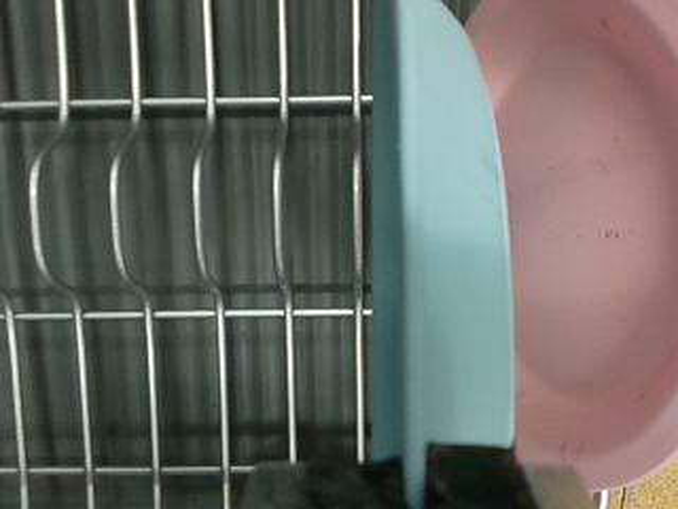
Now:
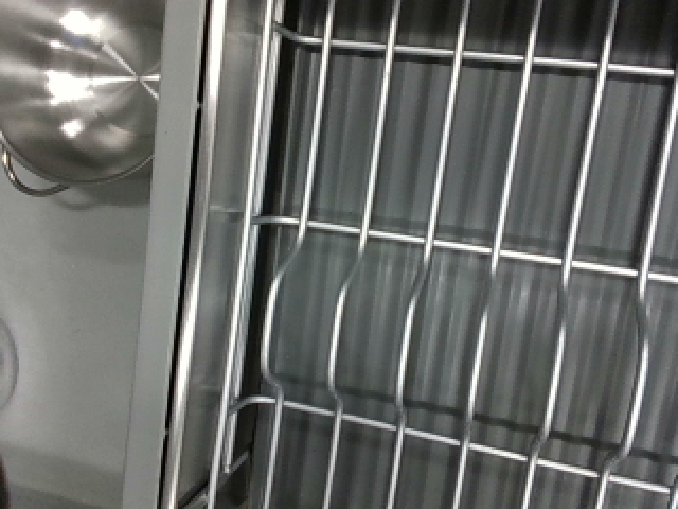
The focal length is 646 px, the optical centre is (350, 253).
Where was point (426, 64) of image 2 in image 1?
out of view
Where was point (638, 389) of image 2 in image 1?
[197, 204]
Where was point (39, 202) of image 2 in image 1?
out of view
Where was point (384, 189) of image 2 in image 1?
out of view
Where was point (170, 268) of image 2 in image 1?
out of view
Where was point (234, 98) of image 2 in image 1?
out of view
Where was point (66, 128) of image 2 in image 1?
out of view
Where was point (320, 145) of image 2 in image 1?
out of view
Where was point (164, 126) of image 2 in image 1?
out of view
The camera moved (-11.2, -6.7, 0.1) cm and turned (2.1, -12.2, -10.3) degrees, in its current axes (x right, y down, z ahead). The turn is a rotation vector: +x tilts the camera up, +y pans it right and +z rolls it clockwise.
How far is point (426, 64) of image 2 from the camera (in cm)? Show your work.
Same point in image 1: out of view, so can't triangulate
Depth by eye ~ 30.4 cm
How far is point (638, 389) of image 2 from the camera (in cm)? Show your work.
Same point in image 1: (197, 204)
Lens distortion: small
Without the rotation = (197, 204) rotated by (-2.1, 12.2, 10.3) degrees = (346, 215)
Parallax in x = 346 - 638 = -292 px
Pixels from centre = 346 - 350 = -4 px
Depth = (focal length * move right - pixels from centre * move ahead) / parallax = (646 * (-11.2) - (-4) * 0.1) / (-292) = (-7235.2 - (-0.4)) / (-292) = -7234.8 / (-292) = 24.8 cm
